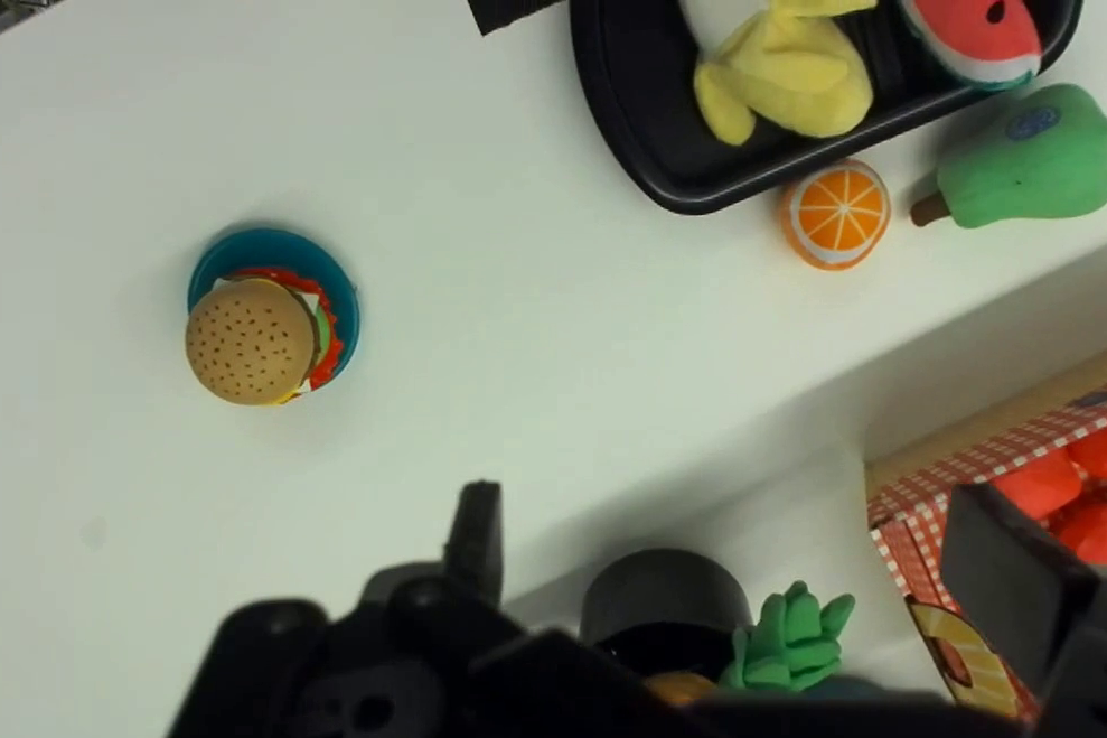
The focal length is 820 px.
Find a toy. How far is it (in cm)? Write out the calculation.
Position in the image: (1037, 169)
Edges: (1008, 111), (1019, 217)
Size in the image = sqrt((1019 - 1008)**2 + (217 - 111)**2) = 107 px
True size ~ 5.4 cm
Distance from the camera = focal length * true size / size in the image = 820 * 5.4 / 107 = 41.4 cm
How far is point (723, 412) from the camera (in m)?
0.508
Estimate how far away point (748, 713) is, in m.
0.094
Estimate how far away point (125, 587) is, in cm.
54.0
